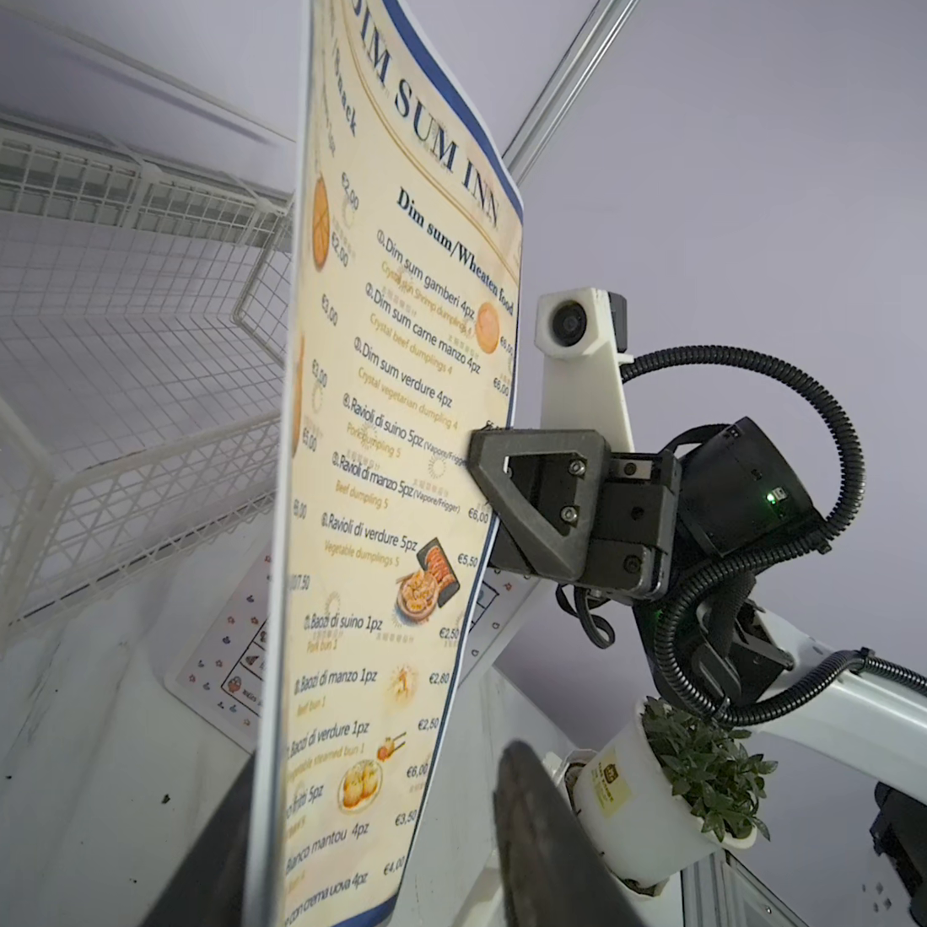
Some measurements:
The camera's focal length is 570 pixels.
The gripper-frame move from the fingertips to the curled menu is 1 millimeter to the left, 25 millimeters up and 123 millimeters forward.
